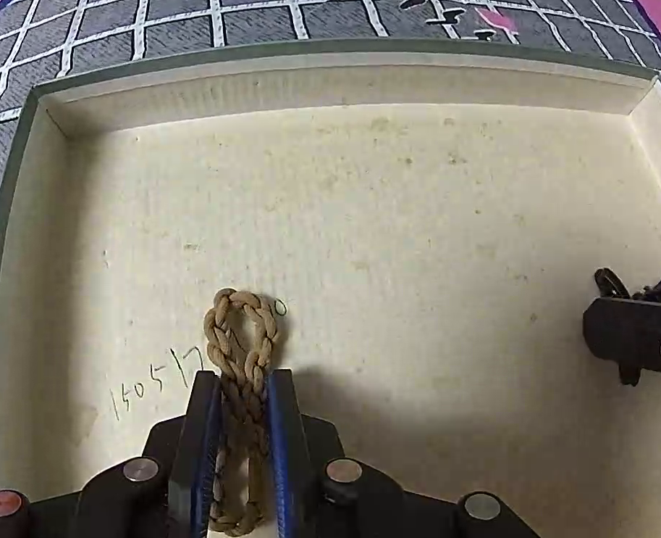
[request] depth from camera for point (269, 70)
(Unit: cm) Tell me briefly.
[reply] From the viewpoint of this photo, point (269, 70) is 15.0cm away.
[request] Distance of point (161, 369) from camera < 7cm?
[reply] No.
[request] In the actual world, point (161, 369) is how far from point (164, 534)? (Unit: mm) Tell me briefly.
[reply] The 3D distance between point (161, 369) and point (164, 534) comes to 74mm.
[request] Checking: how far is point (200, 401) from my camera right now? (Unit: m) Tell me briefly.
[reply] The range from the camera to point (200, 401) is 0.095m.
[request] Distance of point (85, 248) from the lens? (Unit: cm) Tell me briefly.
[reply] Seen from the camera, point (85, 248) lies at a depth of 13.9cm.
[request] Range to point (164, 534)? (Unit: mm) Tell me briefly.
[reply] From where the picture was taken, point (164, 534) is about 59mm away.
